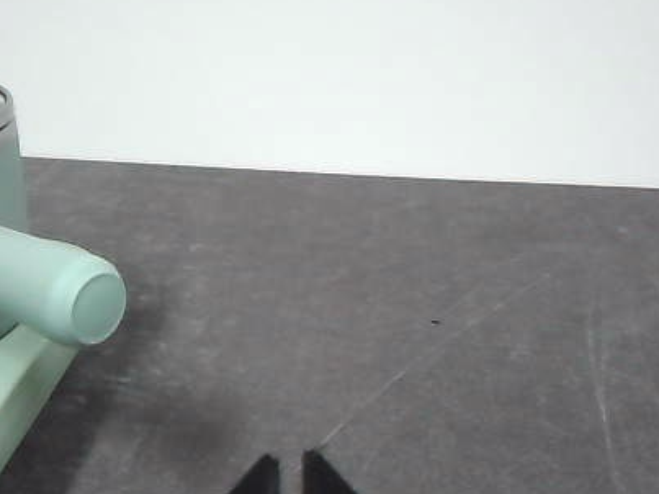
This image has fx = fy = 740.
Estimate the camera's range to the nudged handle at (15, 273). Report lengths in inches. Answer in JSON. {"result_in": 9.4}
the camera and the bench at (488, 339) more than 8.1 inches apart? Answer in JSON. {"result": true}
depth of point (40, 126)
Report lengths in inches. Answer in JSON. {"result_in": 28.1}
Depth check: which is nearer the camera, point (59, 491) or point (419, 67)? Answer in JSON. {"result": "point (59, 491)"}
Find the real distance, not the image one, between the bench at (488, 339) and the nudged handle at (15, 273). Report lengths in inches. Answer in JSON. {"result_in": 11.5}
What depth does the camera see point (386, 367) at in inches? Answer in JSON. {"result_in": 16.2}
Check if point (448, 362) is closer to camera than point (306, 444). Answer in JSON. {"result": false}
